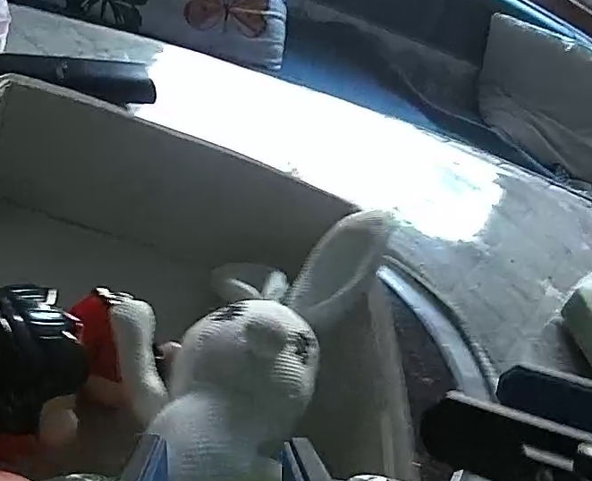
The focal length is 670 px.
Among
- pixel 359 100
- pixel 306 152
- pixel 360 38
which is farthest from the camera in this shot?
pixel 360 38

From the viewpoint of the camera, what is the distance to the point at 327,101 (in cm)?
62.0

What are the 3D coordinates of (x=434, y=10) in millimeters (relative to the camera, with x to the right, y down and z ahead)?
(422, -690, 1891)

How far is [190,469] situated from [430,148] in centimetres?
50.3

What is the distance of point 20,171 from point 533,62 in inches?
74.51

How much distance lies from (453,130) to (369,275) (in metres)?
1.59

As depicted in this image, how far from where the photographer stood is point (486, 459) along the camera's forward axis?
152mm

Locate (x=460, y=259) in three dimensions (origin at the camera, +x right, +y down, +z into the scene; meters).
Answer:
(0.123, 0.013, 0.488)

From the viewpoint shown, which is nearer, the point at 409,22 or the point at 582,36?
the point at 409,22

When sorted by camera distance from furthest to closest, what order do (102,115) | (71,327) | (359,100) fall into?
1. (359,100)
2. (102,115)
3. (71,327)

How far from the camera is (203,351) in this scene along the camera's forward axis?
218 millimetres

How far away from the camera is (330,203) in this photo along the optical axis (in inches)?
12.70

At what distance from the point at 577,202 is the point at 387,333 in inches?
21.89

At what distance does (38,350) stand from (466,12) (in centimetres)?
196.4

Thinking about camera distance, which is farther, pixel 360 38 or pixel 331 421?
pixel 360 38

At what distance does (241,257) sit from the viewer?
34.1 centimetres

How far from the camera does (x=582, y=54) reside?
1.91 m

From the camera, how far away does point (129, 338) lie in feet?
0.71

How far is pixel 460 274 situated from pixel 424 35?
63.33 inches

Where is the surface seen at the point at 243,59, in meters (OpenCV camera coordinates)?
(-0.116, -0.423, 1.512)

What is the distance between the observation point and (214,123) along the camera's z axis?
48.9 centimetres

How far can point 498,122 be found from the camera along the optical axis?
1.94 m

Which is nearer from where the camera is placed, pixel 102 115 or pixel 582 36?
pixel 102 115
